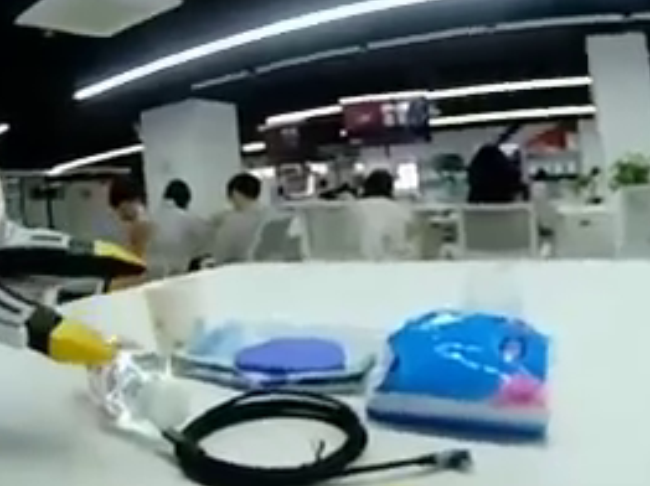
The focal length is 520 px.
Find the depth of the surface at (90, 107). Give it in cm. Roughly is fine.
It's roughly 498 cm from the lens.
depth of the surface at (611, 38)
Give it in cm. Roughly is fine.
518 cm or so.
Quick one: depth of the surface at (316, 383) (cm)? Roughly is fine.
The depth is 44 cm.
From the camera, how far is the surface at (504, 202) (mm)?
2938 mm or so.
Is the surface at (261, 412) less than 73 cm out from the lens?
Yes
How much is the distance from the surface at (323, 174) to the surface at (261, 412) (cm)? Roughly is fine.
Around 429 cm.
